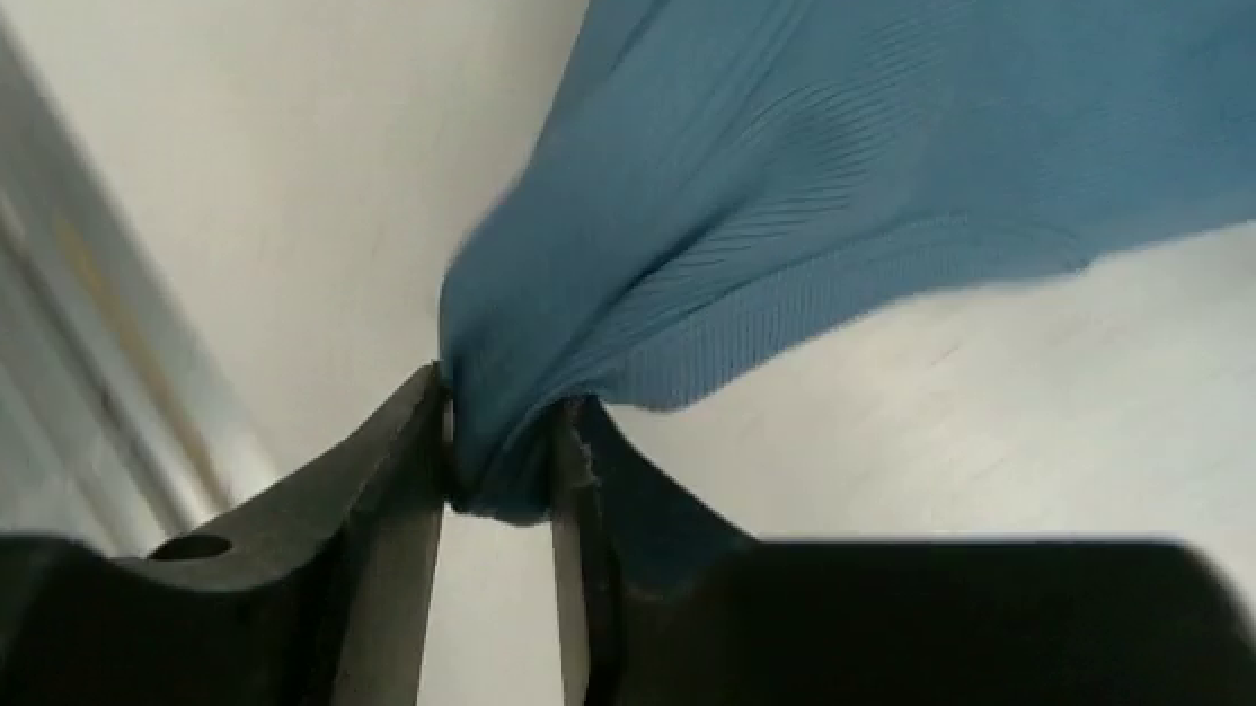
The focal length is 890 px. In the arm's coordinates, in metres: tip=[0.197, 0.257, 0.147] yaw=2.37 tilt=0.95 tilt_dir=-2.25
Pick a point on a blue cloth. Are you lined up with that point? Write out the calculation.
Blue cloth: pixel (918, 39)
Where the gripper would land if lowered vertically: (497, 389)
Gap right in the picture ≈ 0.084 m
Gap up in the picture ≈ 0.074 m
Picture right, in the arm's axes = (cos(yaw), sin(yaw)) = (cos(2.37), sin(2.37)) = (-0.717, 0.697)
Picture up, in the arm's axes = (-sin(yaw), cos(yaw)) = (-0.697, -0.717)
Move = gap right · picture right + gap up · picture up = 0.084 · (-0.717, 0.697) + 0.074 · (-0.697, -0.717) = (-0.112, 0.005) m
New position = tip + move = (0.197, 0.257) + (-0.112, 0.005) = (0.085, 0.262) m
Distance to move = √((-0.112)² + 0.005²) = 0.112 m
Lined up (within 0.02 m)? 0.112 ≥ 0.02, so no
